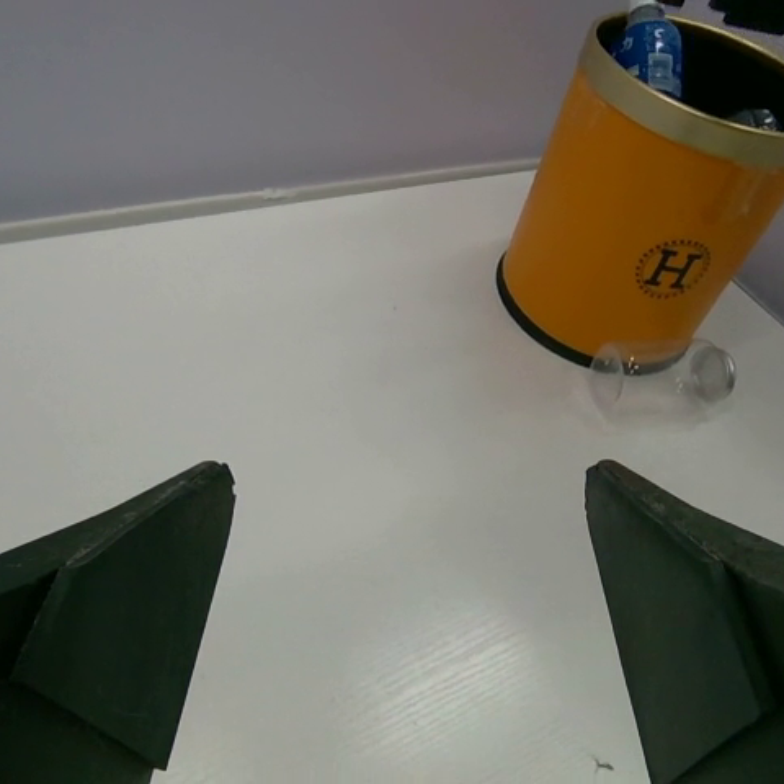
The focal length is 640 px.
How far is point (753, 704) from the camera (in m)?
0.076
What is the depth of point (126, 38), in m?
0.564
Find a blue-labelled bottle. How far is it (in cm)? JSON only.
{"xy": [649, 49], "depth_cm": 53.2}
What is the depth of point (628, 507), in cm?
12.2
